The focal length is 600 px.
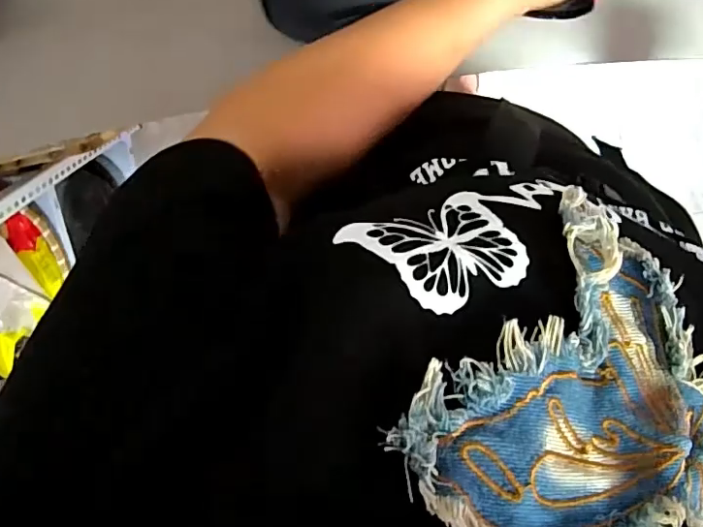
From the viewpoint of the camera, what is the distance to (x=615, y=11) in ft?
1.755

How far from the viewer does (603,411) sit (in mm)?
172

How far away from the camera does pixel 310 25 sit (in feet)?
1.816

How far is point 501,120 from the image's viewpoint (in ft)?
1.108

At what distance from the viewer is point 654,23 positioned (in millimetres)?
545

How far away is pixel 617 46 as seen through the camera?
1.867ft

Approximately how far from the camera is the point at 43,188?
3.217 ft
